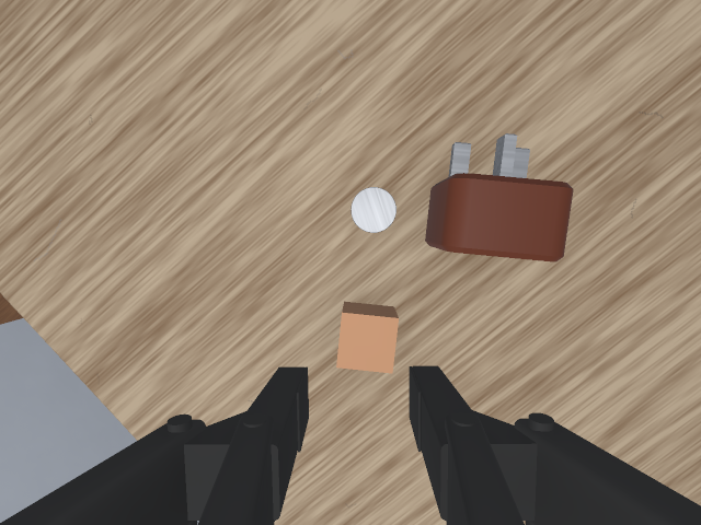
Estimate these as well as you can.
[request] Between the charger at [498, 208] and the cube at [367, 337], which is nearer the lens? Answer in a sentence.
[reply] The charger is the nearer one.
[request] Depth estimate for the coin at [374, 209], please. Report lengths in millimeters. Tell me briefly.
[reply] Estimated at 167 mm.
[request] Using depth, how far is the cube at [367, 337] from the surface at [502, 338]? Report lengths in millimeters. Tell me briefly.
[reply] About 62 mm apart.
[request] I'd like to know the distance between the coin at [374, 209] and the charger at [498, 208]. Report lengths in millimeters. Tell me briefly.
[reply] Estimated: 57 mm.
